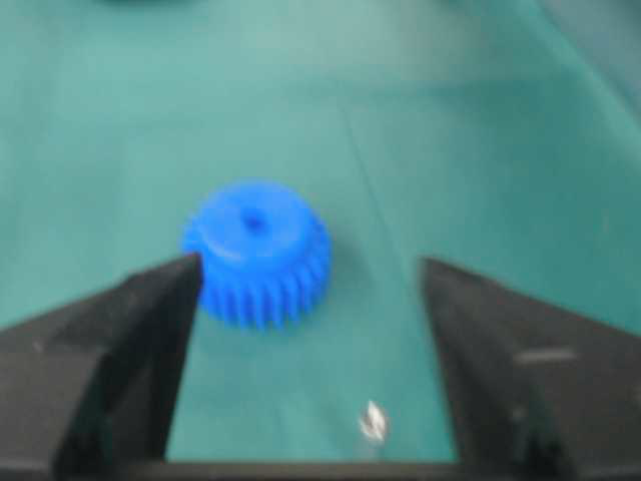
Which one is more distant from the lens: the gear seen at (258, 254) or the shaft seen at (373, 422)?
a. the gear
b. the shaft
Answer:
a.
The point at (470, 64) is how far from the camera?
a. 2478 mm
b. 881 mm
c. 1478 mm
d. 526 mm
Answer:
d.
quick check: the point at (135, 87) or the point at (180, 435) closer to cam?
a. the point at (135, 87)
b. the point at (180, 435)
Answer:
b.
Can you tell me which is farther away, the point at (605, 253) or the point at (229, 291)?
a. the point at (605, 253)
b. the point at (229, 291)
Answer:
a.
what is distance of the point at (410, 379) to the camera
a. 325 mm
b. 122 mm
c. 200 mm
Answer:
a.
